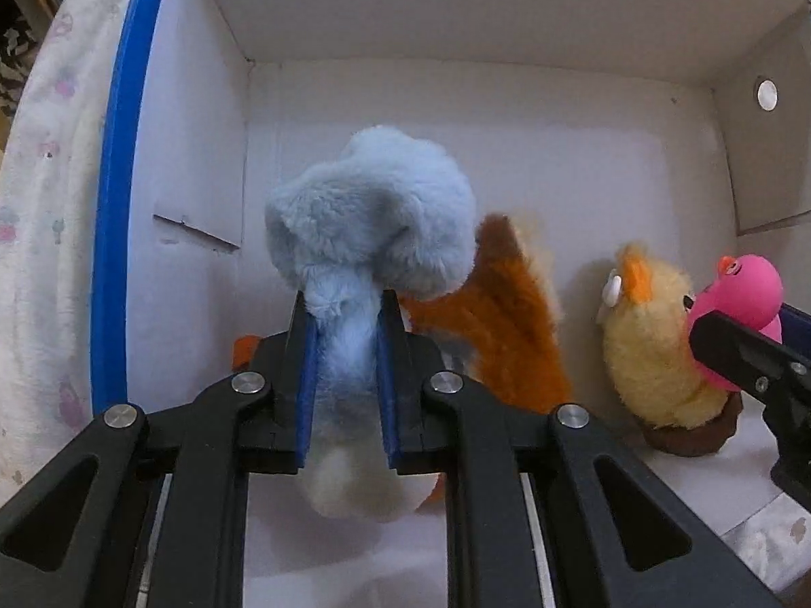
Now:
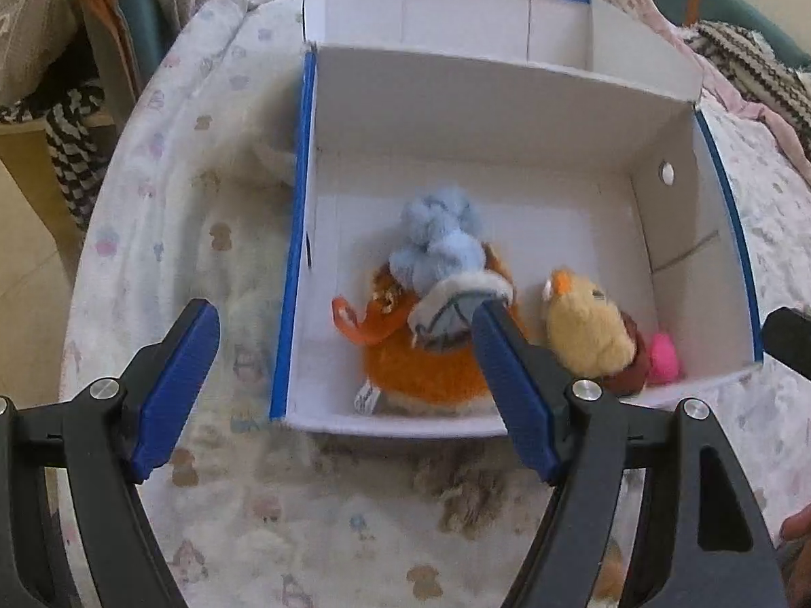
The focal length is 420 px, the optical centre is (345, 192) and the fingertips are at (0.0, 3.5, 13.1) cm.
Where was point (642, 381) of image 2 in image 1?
[726, 441]
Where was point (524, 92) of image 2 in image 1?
out of view
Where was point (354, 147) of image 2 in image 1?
[308, 50]
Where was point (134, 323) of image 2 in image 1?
[27, 341]
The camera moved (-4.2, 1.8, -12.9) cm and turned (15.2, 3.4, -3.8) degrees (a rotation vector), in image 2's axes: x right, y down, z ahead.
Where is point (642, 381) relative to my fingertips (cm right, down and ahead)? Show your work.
Same point in image 1: (726, 441)
Lens distortion: too large to triangulate
Estimated depth: about 20.8 cm
Right of the camera: about 19.9 cm
Down from the camera: about 12.7 cm
From the fingertips = (right, down, depth) - fingertips = (19.9, 12.7, 20.8) - (0.0, 3.5, 13.1) = (19.9, 9.2, 7.7) cm
Is that point where the fingertips would close? no
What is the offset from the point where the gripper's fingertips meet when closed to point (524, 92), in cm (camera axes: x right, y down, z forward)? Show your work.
Same point in image 1: out of view, so can't triangulate
Estimated depth: about 28.5 cm
Right of the camera: about 13.2 cm
Down from the camera: about -7.4 cm
From the fingertips = (right, down, depth) - fingertips = (13.2, -7.4, 28.5) - (0.0, 3.5, 13.1) = (13.2, -10.9, 15.4) cm
Is that point where the fingertips would close? no
